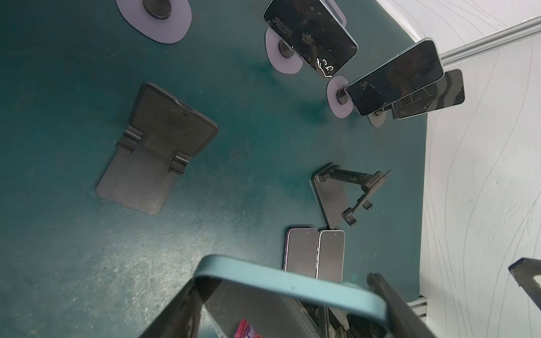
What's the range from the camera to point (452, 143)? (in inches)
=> 26.5 in
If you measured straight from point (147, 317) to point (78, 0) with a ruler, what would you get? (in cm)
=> 35.7 cm
